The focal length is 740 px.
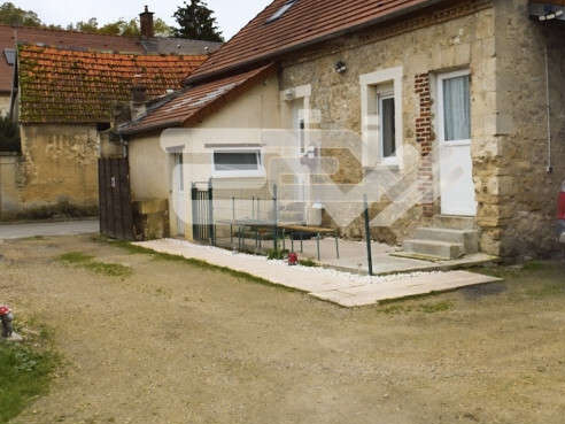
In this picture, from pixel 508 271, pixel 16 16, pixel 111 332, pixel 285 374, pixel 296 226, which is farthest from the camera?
pixel 16 16

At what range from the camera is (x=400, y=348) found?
20.4ft

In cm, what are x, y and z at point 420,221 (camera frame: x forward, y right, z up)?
(1153, 217, -15)

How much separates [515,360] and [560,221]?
348cm

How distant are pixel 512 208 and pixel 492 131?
1099mm

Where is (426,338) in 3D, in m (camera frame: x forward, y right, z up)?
(6.52, 1.27, -1.11)

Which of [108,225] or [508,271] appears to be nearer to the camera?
[508,271]

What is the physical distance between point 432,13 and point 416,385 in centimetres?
726

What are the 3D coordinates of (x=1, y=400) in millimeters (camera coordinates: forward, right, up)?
(5263, -1844, -1238)

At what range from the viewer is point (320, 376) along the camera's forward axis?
5578 millimetres

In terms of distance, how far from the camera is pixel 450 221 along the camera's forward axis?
1093 cm

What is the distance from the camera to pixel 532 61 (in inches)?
396

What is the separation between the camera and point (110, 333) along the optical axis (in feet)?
23.7

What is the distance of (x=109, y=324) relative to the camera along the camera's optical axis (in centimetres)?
762

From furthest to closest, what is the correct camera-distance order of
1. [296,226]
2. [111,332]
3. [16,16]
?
[16,16], [296,226], [111,332]

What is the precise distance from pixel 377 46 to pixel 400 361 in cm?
760

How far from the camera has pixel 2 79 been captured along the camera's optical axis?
106ft

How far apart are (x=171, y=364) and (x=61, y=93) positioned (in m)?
18.4

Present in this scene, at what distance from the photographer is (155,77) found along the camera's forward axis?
24134mm

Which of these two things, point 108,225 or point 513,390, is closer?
point 513,390

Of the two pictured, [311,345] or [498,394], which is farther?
[311,345]

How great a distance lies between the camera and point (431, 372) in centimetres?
551

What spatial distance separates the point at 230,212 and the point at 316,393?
30.9ft
